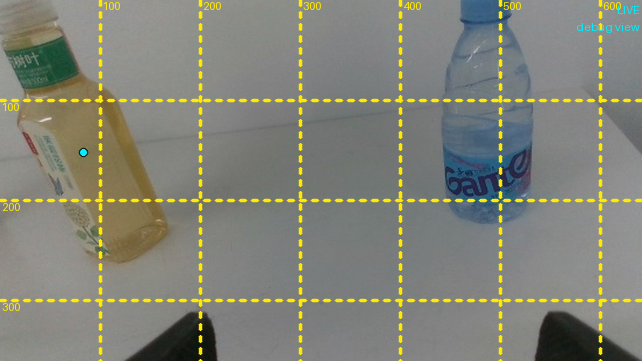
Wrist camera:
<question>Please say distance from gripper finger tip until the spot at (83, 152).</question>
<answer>Around 337mm.</answer>
